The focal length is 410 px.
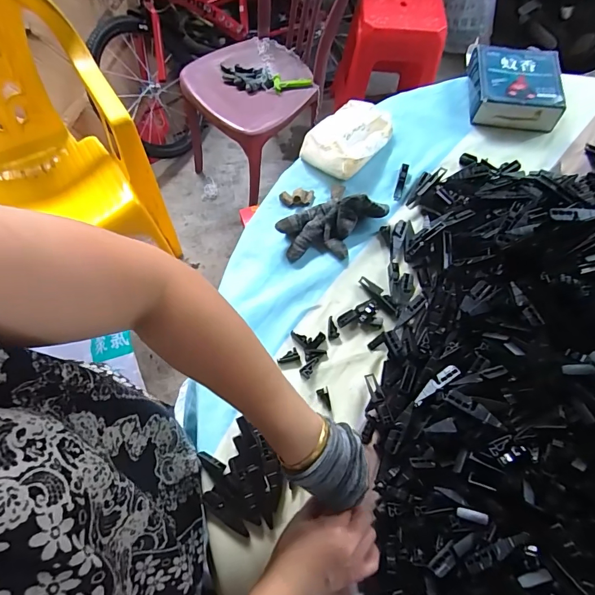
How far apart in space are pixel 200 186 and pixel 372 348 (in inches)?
54.92

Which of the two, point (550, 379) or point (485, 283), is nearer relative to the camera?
point (550, 379)

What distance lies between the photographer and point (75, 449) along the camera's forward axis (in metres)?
0.240

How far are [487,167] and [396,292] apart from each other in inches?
10.80

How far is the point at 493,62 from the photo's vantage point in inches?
28.74

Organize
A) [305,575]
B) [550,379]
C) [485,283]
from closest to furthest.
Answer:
[305,575] → [550,379] → [485,283]

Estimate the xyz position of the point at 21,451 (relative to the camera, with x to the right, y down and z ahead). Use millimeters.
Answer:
(-140, 78, 207)

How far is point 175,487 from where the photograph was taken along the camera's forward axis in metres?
0.410

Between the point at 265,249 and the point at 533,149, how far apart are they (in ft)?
1.643

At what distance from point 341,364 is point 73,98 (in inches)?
63.23

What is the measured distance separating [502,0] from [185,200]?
186.9cm

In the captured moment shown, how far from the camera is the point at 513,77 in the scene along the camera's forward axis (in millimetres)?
712

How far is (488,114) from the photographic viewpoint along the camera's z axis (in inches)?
27.72

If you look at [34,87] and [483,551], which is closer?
[483,551]

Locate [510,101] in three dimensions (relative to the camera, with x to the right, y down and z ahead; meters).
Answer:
(0.359, -0.330, 0.689)

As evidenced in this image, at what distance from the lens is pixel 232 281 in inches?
23.11

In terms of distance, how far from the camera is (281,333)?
1.813 feet

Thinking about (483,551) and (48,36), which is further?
(48,36)

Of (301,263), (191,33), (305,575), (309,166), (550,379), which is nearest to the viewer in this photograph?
(305,575)

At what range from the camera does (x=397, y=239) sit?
611 mm

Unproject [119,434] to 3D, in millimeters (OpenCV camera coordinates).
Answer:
(-143, 110, 329)

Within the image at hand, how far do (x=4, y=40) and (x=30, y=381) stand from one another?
1301mm

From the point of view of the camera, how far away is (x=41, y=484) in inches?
8.16
